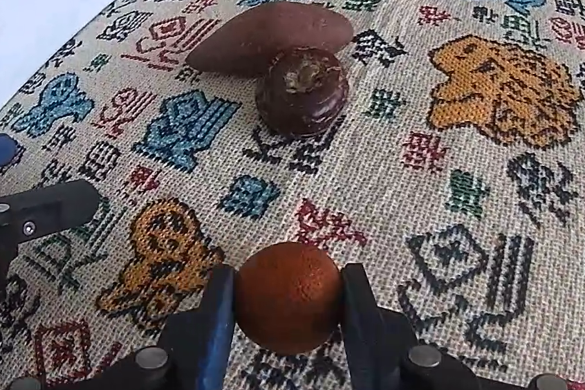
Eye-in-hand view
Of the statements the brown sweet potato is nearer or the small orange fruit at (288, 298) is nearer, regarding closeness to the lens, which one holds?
the small orange fruit is nearer
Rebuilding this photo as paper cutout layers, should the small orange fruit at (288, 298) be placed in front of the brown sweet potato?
yes
